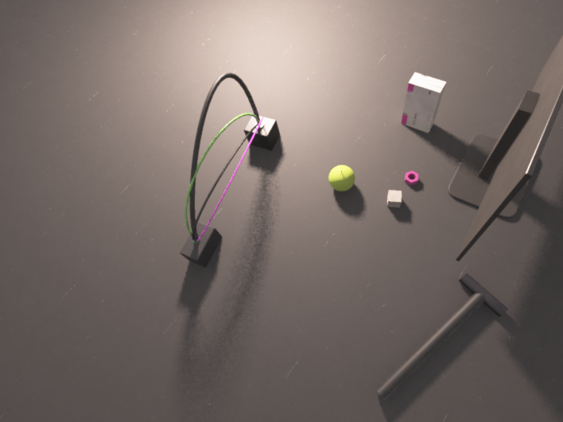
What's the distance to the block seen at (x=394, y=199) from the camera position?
96.7 cm
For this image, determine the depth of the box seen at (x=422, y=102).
98.2 cm
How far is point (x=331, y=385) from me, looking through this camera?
83.7 cm
